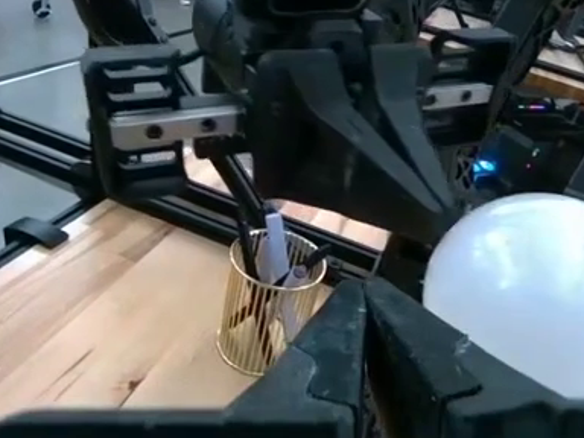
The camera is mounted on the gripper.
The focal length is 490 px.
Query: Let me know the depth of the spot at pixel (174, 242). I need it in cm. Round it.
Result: Its depth is about 55 cm.
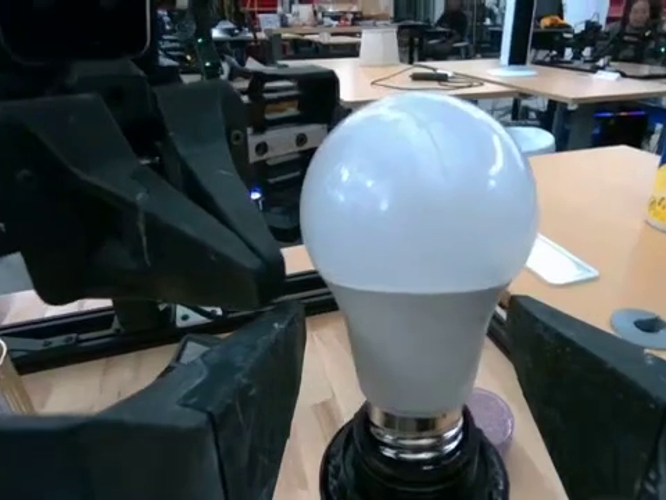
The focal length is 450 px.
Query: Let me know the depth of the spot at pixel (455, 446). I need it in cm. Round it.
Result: Its depth is about 11 cm.
